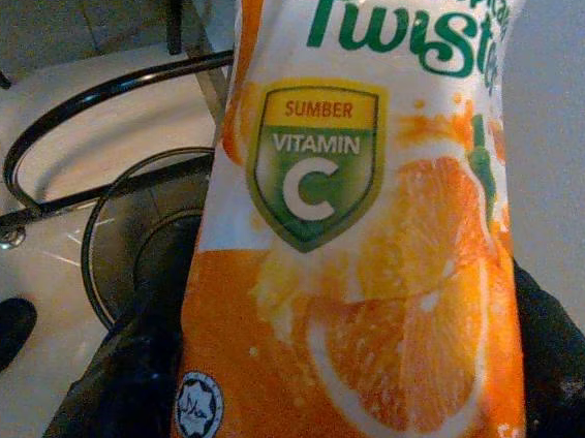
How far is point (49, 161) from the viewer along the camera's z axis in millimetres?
618

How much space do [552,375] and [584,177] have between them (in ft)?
0.670

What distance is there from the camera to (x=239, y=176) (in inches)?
2.50

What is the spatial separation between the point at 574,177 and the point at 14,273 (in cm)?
69.0

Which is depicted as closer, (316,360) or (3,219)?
(316,360)

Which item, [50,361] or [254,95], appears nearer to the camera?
[254,95]

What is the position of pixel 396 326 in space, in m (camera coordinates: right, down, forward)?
(0.014, 0.015, 0.057)

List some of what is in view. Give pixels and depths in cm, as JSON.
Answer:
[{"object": "label", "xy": [311, 177], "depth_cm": 6.0}]

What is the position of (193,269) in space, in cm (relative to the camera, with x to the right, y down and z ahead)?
(-1.5, 0.8, 6.5)

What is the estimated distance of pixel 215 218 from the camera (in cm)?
6.4

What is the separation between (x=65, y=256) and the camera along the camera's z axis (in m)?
0.636

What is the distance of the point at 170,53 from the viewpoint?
717 millimetres

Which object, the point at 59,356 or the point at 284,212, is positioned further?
the point at 59,356

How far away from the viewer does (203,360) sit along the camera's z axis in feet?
0.200

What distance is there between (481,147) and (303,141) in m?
0.027

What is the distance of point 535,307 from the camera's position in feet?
0.219

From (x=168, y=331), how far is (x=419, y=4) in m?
0.062

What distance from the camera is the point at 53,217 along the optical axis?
0.643 meters
